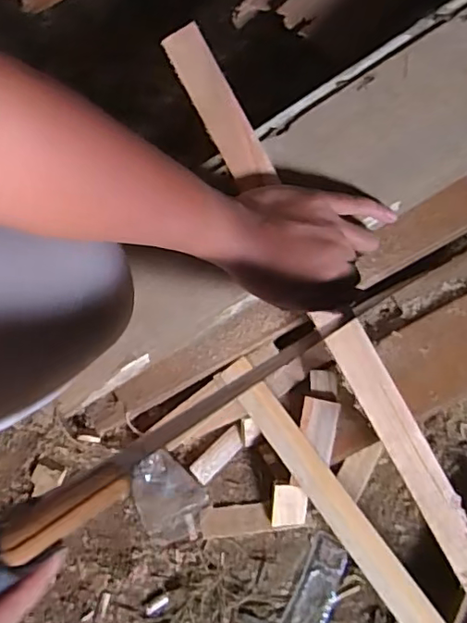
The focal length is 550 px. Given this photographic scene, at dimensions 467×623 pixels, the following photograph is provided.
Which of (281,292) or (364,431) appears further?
(364,431)

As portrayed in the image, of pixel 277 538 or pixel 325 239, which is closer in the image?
pixel 325 239

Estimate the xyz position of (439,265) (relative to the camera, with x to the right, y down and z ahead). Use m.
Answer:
(0.216, -0.050, 0.611)

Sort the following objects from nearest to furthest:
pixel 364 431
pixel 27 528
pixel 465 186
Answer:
pixel 27 528
pixel 465 186
pixel 364 431

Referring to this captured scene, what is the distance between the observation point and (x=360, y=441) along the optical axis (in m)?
0.61

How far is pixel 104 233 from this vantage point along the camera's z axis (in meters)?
0.36

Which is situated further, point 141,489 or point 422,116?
point 141,489

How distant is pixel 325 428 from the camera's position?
599 mm

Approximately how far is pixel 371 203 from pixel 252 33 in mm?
355

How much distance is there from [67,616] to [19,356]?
1.279ft

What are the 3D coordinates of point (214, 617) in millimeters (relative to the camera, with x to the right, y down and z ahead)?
(-24, 336, 625)

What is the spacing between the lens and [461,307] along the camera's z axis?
598mm

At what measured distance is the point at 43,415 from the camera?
639 mm

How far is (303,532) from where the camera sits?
2.141 ft

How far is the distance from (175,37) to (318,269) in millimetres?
243

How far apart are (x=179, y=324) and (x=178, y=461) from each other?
19.9 cm

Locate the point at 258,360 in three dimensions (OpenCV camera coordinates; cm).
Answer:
(2.6, 5.4, 62.4)

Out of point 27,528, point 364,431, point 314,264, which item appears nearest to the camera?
point 27,528

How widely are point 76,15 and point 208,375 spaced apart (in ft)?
1.68

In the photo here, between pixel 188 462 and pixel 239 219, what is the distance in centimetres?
33.6

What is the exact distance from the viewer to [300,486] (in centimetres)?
60.5

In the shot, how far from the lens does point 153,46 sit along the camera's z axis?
2.306 ft

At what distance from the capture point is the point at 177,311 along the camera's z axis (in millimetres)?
519
